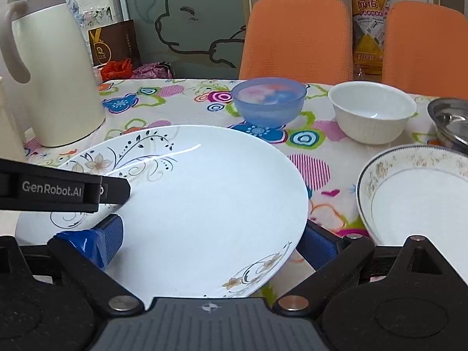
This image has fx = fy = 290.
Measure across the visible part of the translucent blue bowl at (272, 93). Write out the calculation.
Real size ≈ 8.9 cm
Edges: (234, 102), (303, 102)
Size in the image = 303 - 234 = 69 px
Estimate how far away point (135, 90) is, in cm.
58.7
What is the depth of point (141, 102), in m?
0.518
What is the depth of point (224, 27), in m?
1.488
